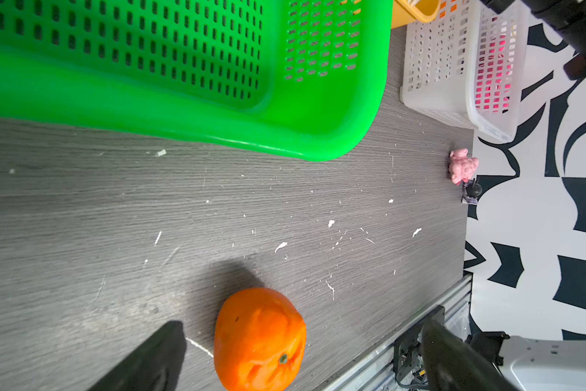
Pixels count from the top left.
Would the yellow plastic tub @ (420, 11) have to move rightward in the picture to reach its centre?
no
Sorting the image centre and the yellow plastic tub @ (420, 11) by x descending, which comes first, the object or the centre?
the object
